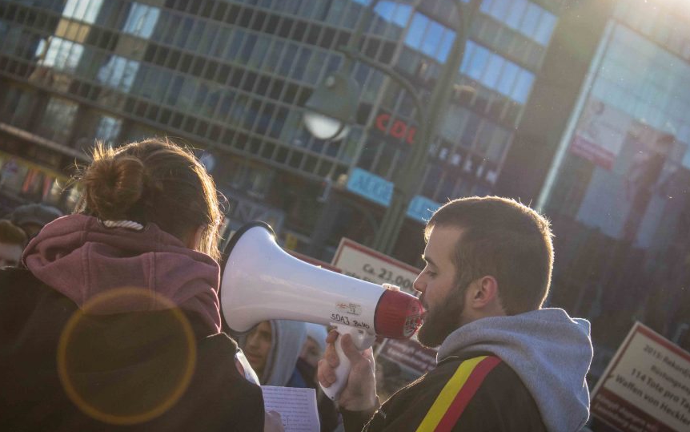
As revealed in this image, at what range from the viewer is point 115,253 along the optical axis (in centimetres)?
164

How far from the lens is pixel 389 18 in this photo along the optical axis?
34.3 meters

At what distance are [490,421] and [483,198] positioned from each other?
2.06 ft

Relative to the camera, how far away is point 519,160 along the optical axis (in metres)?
4.12

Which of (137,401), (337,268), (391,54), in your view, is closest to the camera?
(137,401)

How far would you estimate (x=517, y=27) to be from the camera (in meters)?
35.2

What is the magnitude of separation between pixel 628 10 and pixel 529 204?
194cm

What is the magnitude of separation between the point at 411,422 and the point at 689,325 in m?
10.2

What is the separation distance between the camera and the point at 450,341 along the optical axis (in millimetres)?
1979

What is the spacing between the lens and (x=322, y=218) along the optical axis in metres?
33.5

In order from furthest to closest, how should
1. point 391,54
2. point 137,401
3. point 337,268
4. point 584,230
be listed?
1. point 391,54
2. point 584,230
3. point 337,268
4. point 137,401

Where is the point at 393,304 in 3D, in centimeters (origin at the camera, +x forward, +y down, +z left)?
(211, 24, -13)

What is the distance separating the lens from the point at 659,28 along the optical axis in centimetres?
1066

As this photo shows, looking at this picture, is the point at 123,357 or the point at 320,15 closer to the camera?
the point at 123,357

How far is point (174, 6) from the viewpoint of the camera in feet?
132

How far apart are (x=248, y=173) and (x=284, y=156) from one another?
7.14 feet

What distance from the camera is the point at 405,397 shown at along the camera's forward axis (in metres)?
1.86

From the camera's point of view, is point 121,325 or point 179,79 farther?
point 179,79

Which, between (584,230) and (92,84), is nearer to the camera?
(584,230)

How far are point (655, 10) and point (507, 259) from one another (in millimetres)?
5365

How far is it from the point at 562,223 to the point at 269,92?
15.6 metres

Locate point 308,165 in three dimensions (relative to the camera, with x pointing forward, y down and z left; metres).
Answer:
(34.91, -2.29, 1.66)

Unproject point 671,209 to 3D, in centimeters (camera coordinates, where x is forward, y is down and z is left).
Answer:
(2841, -24, -1186)
